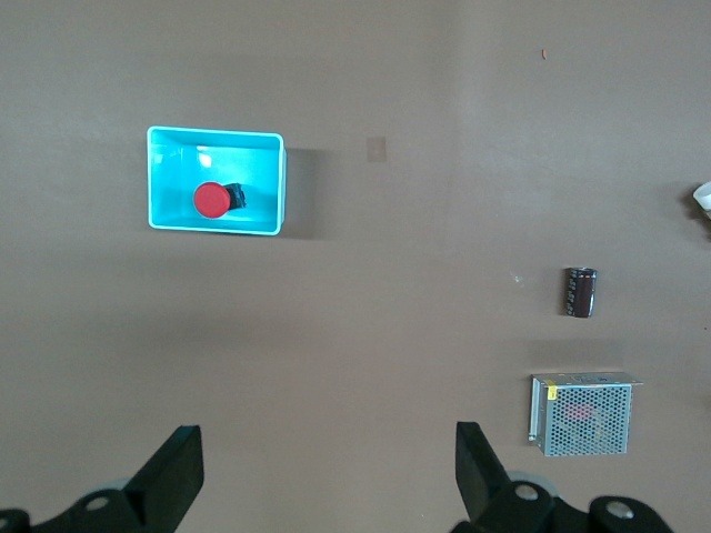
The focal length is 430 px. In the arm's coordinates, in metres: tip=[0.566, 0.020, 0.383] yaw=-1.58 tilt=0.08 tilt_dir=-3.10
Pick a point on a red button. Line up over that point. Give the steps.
Red button: at (211, 199)
Spot straight below the gripper: (349, 267)
Error right in the picture ≈ -0.145 m
Error up in the picture ≈ 0.091 m
Picture right, in the arm's axes = (cos(yaw), sin(yaw)) = (cos(-1.58), sin(-1.58)) = (-0.009, -1.000)
Picture up, in the arm's axes = (-sin(yaw), cos(yaw)) = (1.000, -0.009)
Move = error right × picture right + error up × picture up = -0.145 × (-0.009, -1.000) + 0.091 × (1.000, -0.009) = (0.092, 0.144) m
Goal = tip + move = (0.566, 0.020) + (0.092, 0.144) = (0.658, 0.164) m
Distance to move = √(0.092² + 0.144²) = 0.171 m
Lined up already (within 0.02 m)? 0.171 ≥ 0.02, so no
